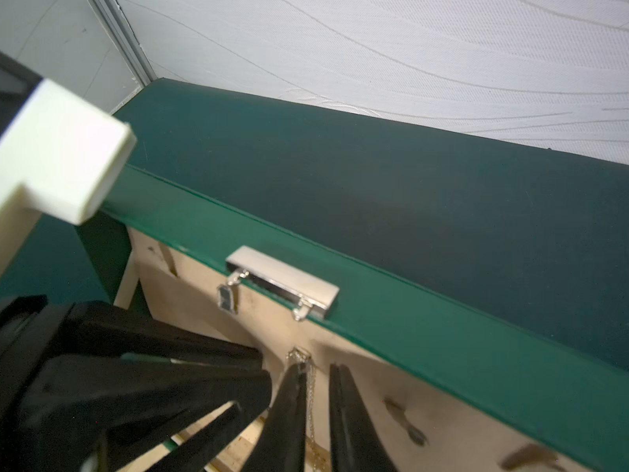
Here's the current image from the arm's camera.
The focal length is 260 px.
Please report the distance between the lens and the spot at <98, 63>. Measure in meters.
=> 0.497
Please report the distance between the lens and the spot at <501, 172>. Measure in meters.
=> 0.374
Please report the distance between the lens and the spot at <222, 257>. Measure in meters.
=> 0.100
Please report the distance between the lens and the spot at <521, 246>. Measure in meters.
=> 0.316
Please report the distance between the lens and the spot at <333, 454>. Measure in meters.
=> 0.078
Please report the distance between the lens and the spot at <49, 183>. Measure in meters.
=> 0.068
